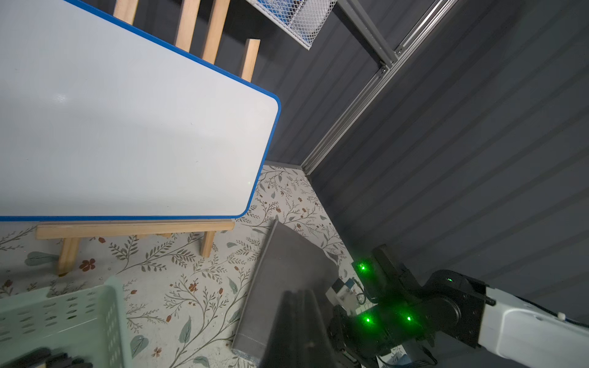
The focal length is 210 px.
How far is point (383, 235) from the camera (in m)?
0.653
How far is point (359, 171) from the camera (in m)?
0.718
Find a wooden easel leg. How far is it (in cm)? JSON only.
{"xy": [66, 262], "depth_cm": 26.1}
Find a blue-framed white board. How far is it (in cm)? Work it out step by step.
Location: (136, 134)
Edges: (140, 30), (140, 219)
Span in the image = 219 - 30 = 189 px
Real span: about 21.2 cm
Depth = focal length * real span / span in the image = 210 * 21.2 / 189 = 23.6 cm
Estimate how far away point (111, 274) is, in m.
0.296
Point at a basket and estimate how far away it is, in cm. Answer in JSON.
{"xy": [74, 323], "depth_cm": 24.8}
